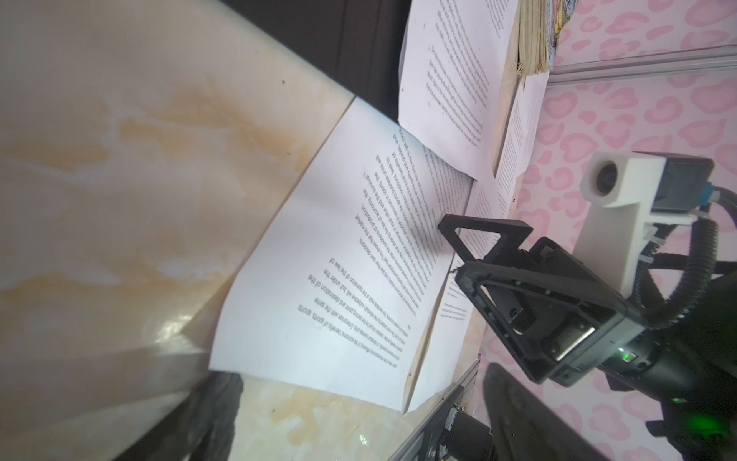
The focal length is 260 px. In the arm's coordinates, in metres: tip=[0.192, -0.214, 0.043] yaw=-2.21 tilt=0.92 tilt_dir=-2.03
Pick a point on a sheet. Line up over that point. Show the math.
Sheet: at (331, 298)
Where the gripper would land: (289, 335)
Error right in the image ~ 0.027 m
Error up in the image ~ 0.004 m
Image right, in the arm's axes = (cos(yaw), sin(yaw)) = (cos(-2.21), sin(-2.21)) = (-0.597, -0.803)
Image up, in the arm's axes = (-sin(yaw), cos(yaw)) = (0.803, -0.597)
Move = error right * image right + error up * image up = 0.027 * (-0.597, -0.803) + 0.004 * (0.803, -0.597) = (-0.013, -0.024) m
Goal = tip + move = (0.192, -0.214) + (-0.013, -0.024) = (0.179, -0.238) m
Length of the move = sqrt((-0.013)**2 + (-0.024)**2) = 0.027 m
Already lined up (within 0.02 m)? 0.027 >= 0.02, so no
